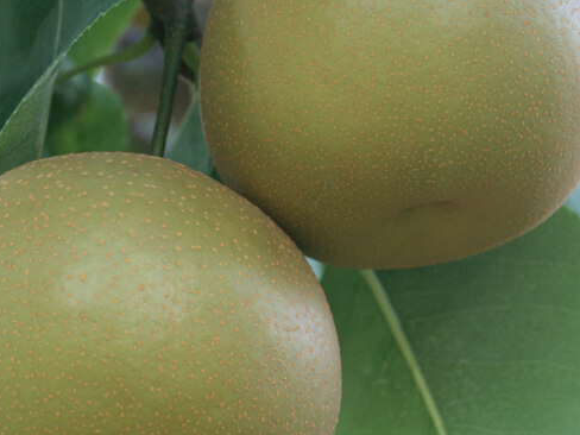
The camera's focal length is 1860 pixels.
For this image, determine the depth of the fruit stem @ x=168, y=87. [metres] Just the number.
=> 0.356
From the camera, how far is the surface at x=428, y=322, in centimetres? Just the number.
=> 39.5
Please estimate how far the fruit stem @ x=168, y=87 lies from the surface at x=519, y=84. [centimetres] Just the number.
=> 7.0
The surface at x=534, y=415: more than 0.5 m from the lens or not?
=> No.
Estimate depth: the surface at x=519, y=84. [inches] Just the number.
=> 12.9
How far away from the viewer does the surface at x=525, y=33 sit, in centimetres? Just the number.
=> 32.8
